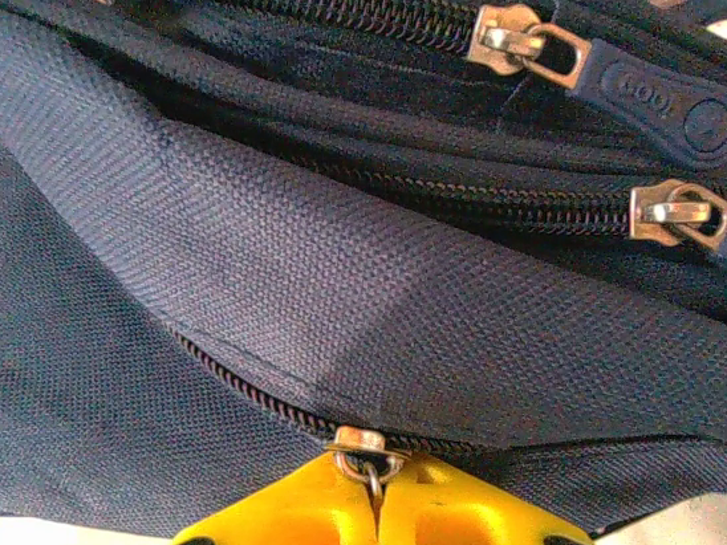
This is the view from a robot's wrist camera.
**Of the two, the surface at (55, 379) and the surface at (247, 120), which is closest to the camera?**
the surface at (247, 120)

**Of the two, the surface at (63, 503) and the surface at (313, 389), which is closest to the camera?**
the surface at (313, 389)

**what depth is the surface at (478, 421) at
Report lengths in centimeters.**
7.7cm

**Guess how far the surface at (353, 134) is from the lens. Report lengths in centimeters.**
7.6cm

